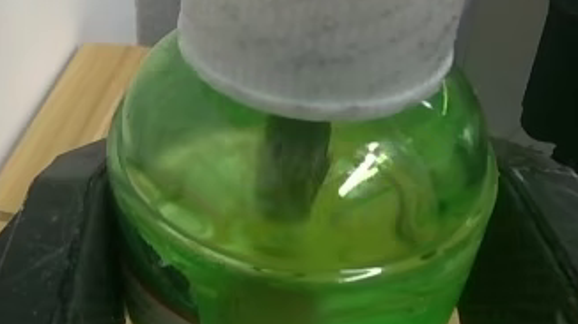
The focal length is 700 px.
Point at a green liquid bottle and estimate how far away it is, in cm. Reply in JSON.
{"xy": [298, 254], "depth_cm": 6.5}
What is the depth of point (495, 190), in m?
0.072
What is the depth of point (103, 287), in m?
0.071
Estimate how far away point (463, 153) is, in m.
0.068
